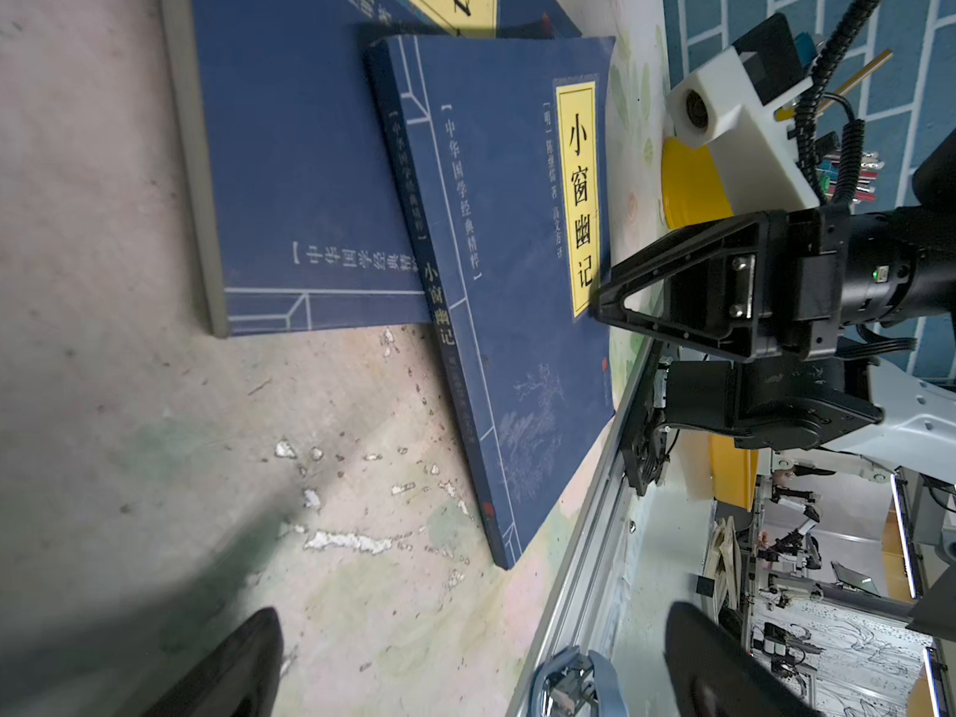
### Does the end effector need a leftward or rightward shift to align with the yellow label at column 574, row 96?
Right

### Distance the end effector must still advance to draw level with the yellow label at column 574, row 96? Report lengths in centimetres.
About 15.7 centimeters

### How far ahead along the tool axis is the navy book at column 494, row 108 from the TCP? Report lengths in centimetres.
About 10.3 centimeters

